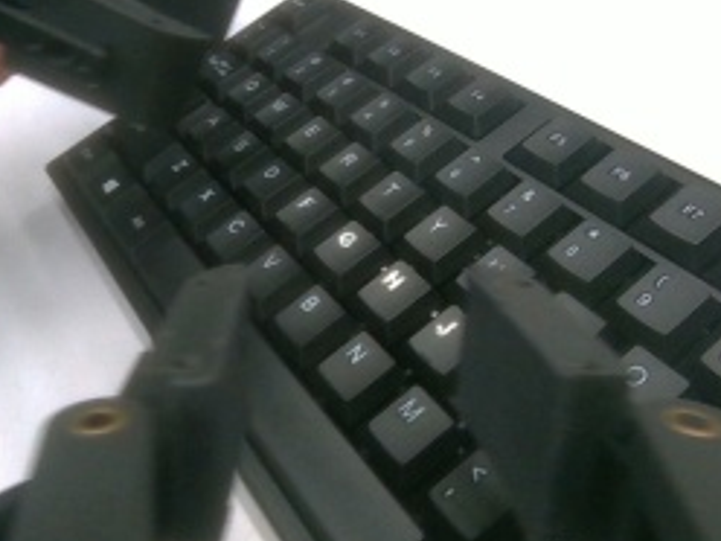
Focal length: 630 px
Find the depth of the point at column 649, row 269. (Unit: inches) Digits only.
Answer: 6
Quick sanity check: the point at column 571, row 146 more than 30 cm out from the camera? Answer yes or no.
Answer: no
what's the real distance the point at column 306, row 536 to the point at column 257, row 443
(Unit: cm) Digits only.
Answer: 2
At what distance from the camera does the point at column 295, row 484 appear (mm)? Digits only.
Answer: 133
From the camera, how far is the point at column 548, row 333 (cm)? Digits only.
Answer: 8
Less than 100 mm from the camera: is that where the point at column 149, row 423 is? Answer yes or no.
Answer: yes
